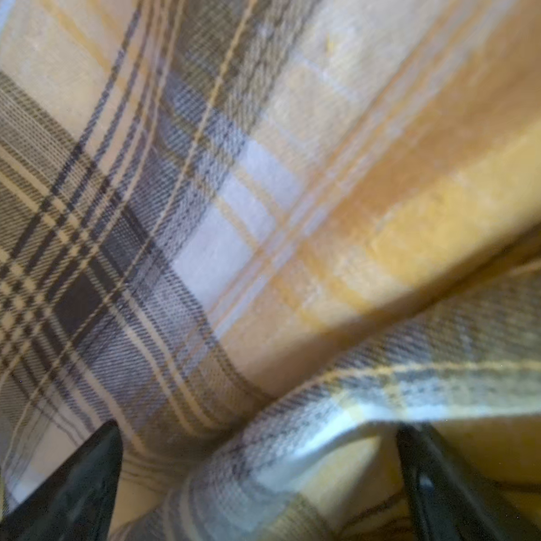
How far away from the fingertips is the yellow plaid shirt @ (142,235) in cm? 6.9 cm
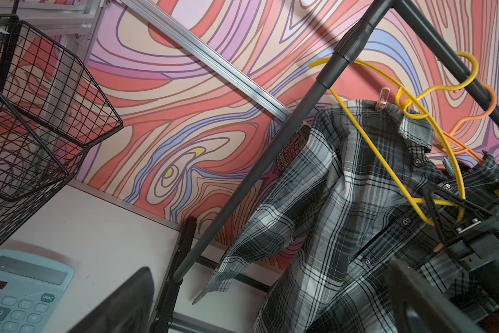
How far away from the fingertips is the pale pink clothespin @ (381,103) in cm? 40.5 cm
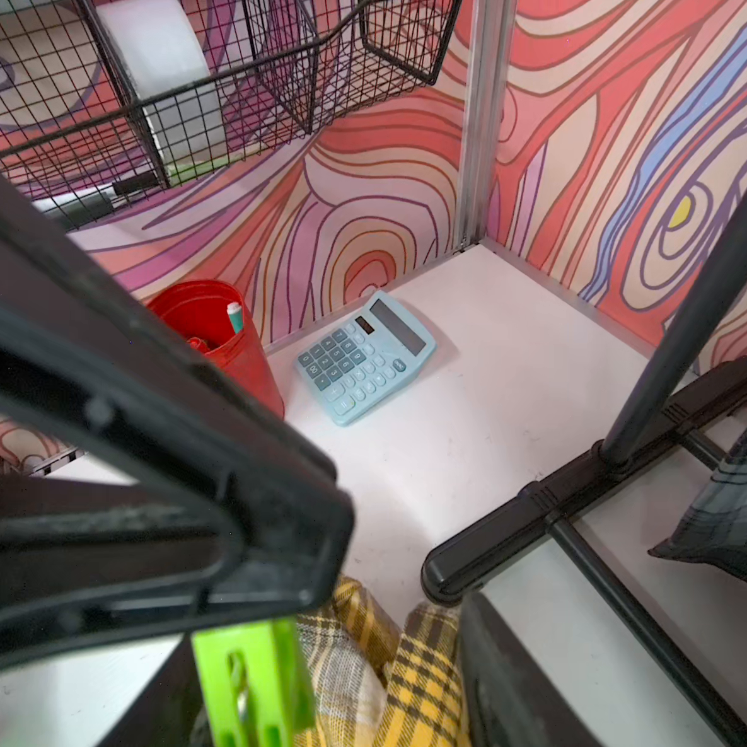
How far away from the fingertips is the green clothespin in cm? 4.2 cm
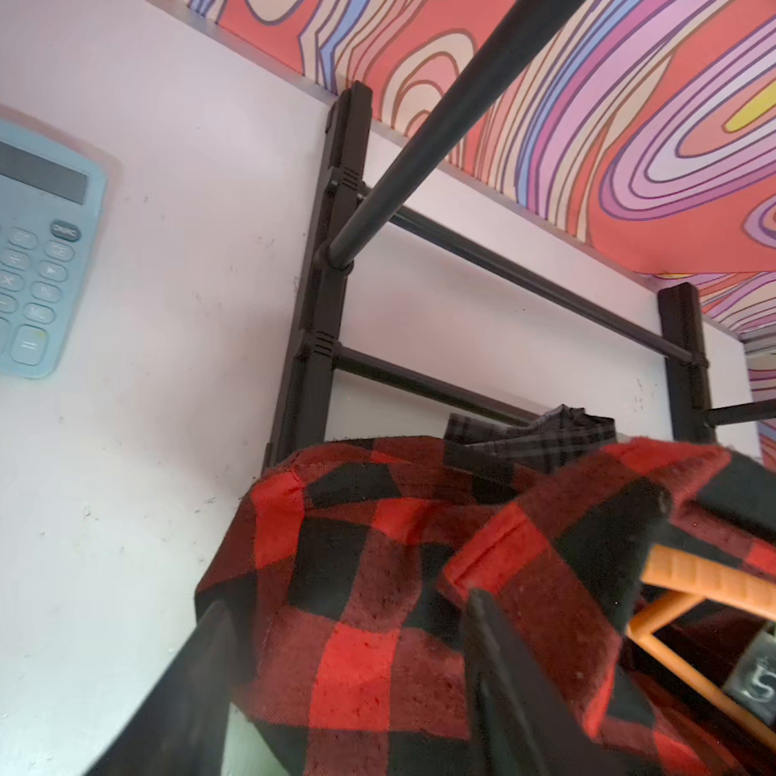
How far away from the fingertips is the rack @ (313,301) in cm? 29.0 cm
